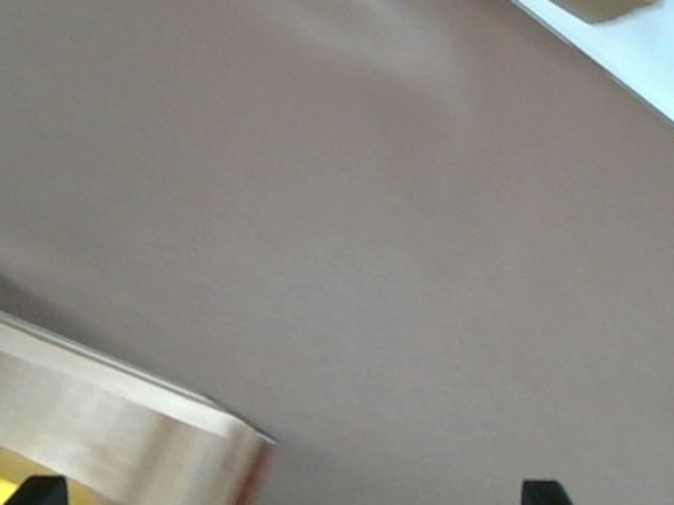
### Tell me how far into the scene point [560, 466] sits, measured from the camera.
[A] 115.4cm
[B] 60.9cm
B

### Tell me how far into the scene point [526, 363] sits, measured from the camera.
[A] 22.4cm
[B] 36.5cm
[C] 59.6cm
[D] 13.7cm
C

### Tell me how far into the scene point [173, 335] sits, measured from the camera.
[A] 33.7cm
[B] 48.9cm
B

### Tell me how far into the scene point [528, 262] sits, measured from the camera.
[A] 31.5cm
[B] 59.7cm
B

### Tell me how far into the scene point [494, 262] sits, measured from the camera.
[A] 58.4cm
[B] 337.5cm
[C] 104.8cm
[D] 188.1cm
A

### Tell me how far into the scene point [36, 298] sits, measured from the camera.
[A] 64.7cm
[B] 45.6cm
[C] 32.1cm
B

